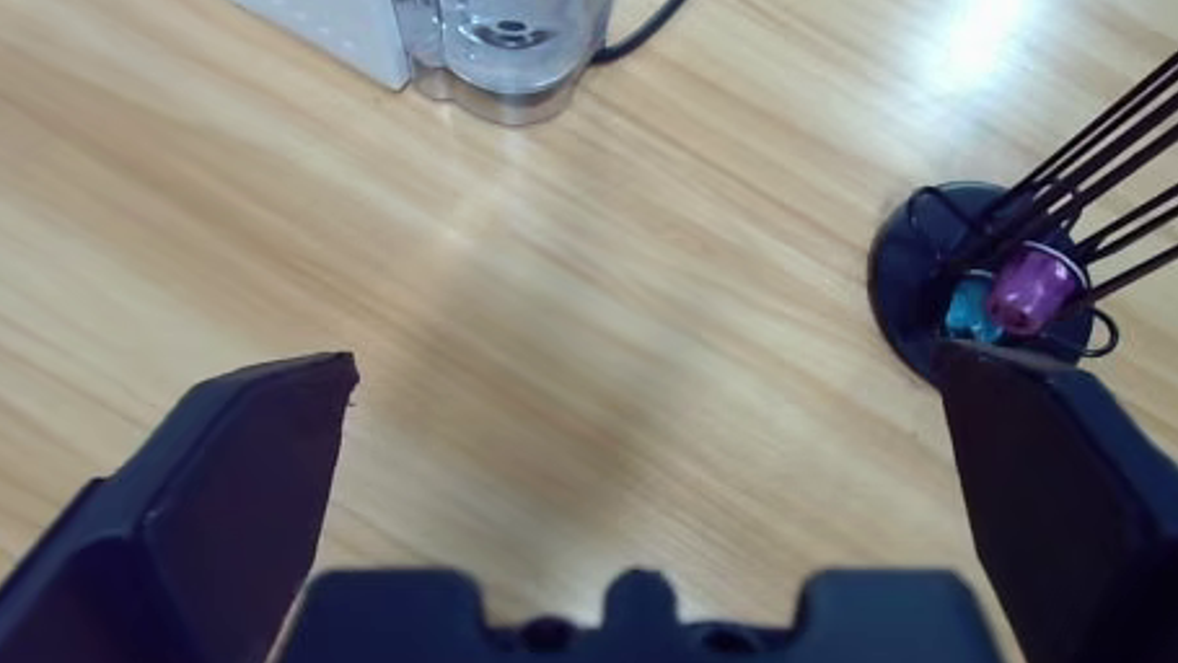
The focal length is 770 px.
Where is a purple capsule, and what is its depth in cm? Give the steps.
Position in the image: (1036, 283)
Edge pixels: (1005, 262), (1057, 314)
Apparent size = √((1057 - 1005)² + (314 - 262)²) = 74 px
Physical size ≈ 2.7 cm
Depth = focal length · physical size / apparent size = 770 · 2.7 / 74 = 28.1 cm
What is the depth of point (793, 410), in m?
0.345
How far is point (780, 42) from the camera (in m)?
0.390
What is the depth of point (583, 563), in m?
0.317
